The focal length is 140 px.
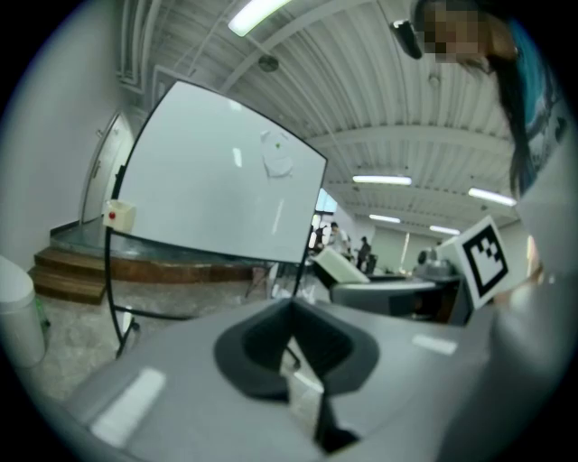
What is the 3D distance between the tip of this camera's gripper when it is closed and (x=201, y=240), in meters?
0.705

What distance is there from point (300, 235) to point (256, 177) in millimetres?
509

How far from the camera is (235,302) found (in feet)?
5.205

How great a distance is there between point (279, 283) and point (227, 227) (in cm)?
236.6

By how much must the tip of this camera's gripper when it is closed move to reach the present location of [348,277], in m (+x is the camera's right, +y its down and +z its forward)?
(0.053, -0.004, 0.024)

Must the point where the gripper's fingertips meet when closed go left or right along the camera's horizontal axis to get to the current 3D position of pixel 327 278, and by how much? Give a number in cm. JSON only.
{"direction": "right", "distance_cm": 3.2}

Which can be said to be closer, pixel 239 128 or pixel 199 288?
pixel 239 128

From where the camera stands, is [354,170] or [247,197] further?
[354,170]

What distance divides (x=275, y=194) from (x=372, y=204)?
5.213m

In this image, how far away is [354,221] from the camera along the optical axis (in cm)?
503.2

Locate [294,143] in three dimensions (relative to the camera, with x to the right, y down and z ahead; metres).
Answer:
(0.031, -0.625, 0.868)

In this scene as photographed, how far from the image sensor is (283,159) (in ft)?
2.739

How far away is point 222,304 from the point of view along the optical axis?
1465mm

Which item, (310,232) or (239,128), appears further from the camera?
(310,232)

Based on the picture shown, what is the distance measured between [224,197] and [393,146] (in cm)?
280.3

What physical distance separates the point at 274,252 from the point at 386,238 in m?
5.814

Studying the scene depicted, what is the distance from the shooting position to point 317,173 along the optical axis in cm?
101.9

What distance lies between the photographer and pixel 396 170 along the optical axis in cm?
244.2

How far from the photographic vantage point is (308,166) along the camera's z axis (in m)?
0.960

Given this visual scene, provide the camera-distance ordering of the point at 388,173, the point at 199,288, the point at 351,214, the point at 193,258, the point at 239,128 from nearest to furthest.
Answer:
the point at 239,128 < the point at 199,288 < the point at 193,258 < the point at 388,173 < the point at 351,214

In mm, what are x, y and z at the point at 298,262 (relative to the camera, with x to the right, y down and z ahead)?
(61, 240, 1025)

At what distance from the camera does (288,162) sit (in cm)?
85.8

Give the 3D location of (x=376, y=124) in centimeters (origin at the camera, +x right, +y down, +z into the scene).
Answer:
(132.3, -164.4, 158.4)

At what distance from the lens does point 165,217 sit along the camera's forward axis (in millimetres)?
524

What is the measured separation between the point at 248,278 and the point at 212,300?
0.856 metres

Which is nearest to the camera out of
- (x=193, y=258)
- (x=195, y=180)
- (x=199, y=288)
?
(x=195, y=180)

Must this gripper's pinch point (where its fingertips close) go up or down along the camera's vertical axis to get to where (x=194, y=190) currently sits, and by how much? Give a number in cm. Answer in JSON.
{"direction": "up", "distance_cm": 25.4}
